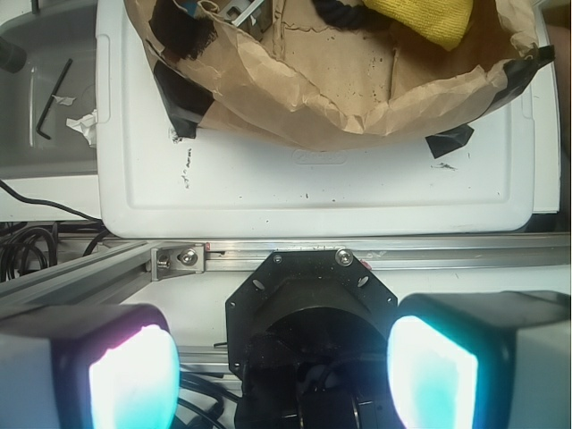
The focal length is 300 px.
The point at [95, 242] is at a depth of 29.9 centimeters.
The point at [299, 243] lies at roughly 27.7 centimeters from the camera.
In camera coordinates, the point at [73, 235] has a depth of 30.2 centimeters.
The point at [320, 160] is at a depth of 27.6 centimeters.
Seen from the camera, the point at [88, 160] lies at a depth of 30.1 centimeters.
